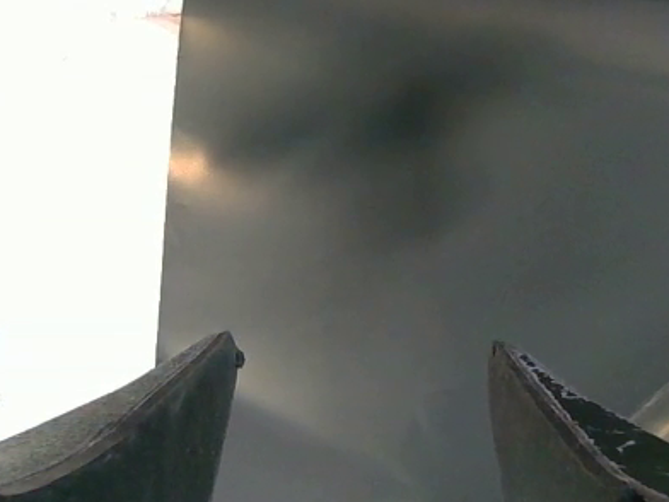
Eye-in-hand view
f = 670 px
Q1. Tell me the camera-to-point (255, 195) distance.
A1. About 239 mm from the camera.

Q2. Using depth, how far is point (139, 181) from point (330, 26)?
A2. ~84 mm

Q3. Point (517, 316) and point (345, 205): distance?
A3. Estimated: 79 mm.

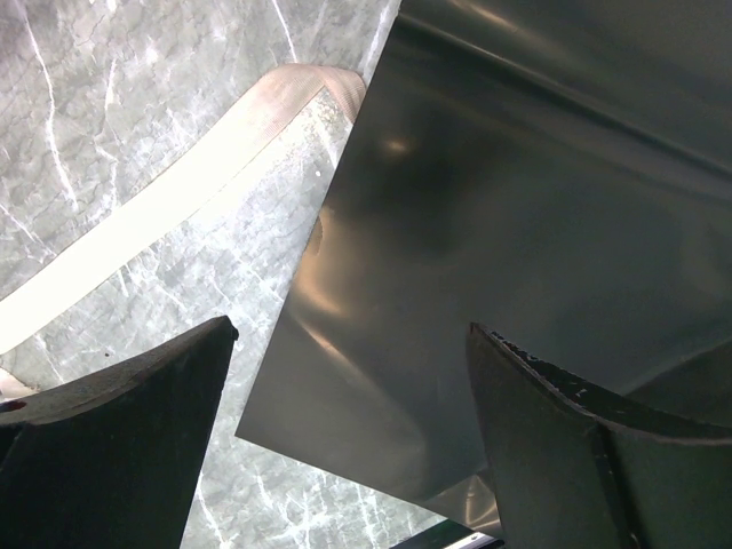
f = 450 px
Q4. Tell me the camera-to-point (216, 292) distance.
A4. About 262 mm from the camera.

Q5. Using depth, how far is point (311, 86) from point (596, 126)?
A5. ~149 mm

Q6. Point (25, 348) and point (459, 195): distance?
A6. Estimated: 278 mm.

